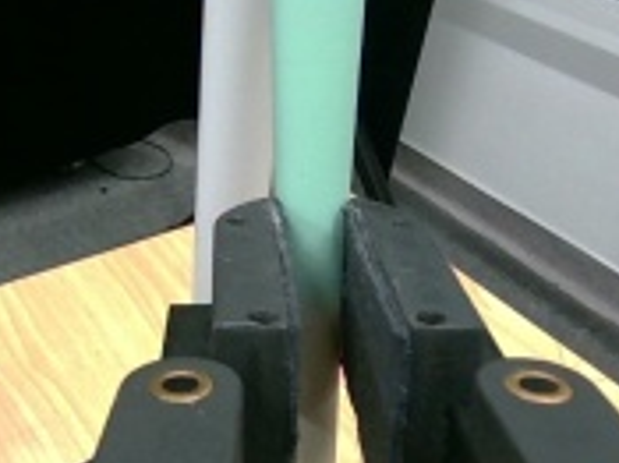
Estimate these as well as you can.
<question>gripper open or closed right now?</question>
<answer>Mostly closed, with a narrow gap</answer>
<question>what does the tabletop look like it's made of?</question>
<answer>It looks like light-coloured wood or a wood-effect laminate.</answer>
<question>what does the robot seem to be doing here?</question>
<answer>It seems to be gripping or lining up to grip an upright green cylindrical object.</answer>
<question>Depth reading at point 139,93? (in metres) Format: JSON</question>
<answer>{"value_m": 1.79}</answer>
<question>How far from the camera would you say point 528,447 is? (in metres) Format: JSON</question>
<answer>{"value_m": 0.06}</answer>
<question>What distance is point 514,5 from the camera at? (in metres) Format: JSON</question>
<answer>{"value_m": 1.62}</answer>
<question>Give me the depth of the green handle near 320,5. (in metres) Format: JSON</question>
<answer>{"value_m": 0.09}</answer>
